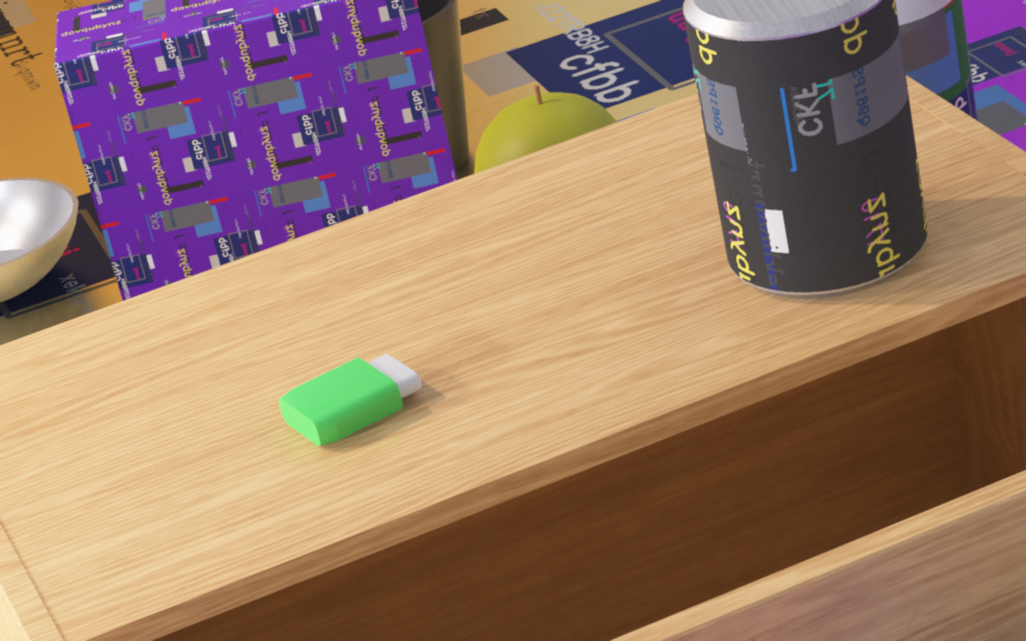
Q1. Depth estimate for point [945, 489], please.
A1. 125.0 centimetres

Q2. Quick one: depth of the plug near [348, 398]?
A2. 106.2 centimetres

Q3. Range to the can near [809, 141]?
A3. 104.9 centimetres

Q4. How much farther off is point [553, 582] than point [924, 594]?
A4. 21.8 centimetres

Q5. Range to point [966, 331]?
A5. 120.1 centimetres

